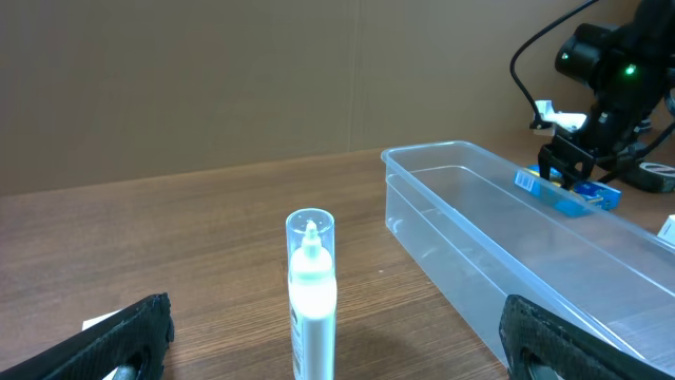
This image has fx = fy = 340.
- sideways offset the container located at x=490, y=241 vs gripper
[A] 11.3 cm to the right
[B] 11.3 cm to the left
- A
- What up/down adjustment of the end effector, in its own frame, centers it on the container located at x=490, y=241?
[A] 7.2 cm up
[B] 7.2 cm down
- B
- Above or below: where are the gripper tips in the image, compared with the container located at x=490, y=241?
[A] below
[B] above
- A
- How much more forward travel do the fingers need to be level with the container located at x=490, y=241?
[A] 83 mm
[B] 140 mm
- B
